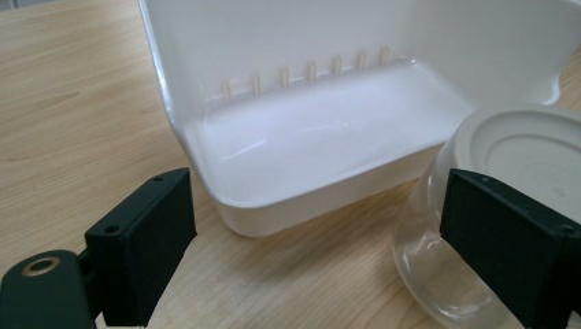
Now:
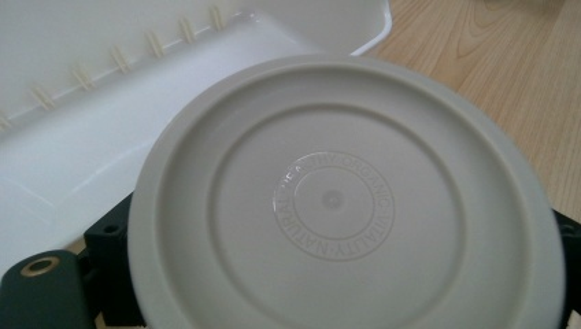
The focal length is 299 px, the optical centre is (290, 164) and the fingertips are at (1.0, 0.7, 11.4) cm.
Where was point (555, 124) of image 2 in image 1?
out of view
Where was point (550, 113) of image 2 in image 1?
out of view
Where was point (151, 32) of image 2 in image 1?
[339, 56]
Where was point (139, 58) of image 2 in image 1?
[324, 72]
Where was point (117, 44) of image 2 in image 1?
[315, 60]
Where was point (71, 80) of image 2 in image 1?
[277, 77]
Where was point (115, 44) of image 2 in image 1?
[314, 59]
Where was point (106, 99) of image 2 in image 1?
[295, 96]
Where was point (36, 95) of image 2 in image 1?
[254, 82]
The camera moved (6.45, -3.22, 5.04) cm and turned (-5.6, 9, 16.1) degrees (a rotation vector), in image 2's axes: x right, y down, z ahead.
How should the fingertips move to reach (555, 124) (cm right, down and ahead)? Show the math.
In image 1: out of view, so can't triangulate
Estimated depth ≈ 18.0 cm
Right of the camera ≈ 16.2 cm
Down from the camera ≈ -2.5 cm
From the fingertips = (right, down, depth) − fingertips = (16.2, -2.5, 18.0) − (1.0, 0.7, 11.4) = (15.2, -3.2, 6.6) cm
If I closed now, would that point be between the fingertips? no
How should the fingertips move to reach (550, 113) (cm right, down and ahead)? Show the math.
In image 1: out of view, so can't triangulate
Estimated depth ≈ 18.5 cm
Right of the camera ≈ 16.3 cm
Down from the camera ≈ -3.2 cm
From the fingertips = (right, down, depth) − fingertips = (16.3, -3.2, 18.5) − (1.0, 0.7, 11.4) = (15.3, -3.9, 7.1) cm
If I closed now, would that point be between the fingertips? no
